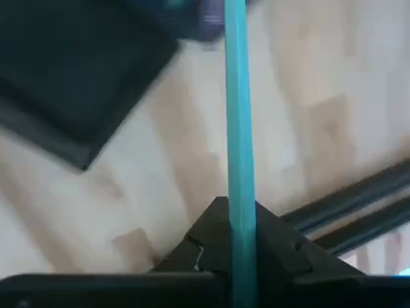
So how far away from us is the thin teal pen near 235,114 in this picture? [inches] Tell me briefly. From the lens, the thin teal pen near 235,114 is about 3.3 in away.
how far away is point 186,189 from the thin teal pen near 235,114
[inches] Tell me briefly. Point 186,189 lies at a distance from the thin teal pen near 235,114 of about 8.1 in.
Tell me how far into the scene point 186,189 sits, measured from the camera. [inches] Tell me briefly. Along the camera's viewing axis, point 186,189 is 11.1 in out.
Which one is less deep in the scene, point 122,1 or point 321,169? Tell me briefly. Weighing point 122,1 against point 321,169 for camera distance, the nearer is point 122,1.
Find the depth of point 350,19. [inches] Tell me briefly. The estimated depth of point 350,19 from the camera is 10.3 in.
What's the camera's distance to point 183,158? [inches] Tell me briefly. Looking through the camera, point 183,158 is about 10.6 in away.
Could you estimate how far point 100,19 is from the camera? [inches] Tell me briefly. Seen from the camera, point 100,19 lies at a depth of 8.1 in.
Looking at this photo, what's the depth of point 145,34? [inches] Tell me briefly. In camera coordinates, point 145,34 has a depth of 8.6 in.
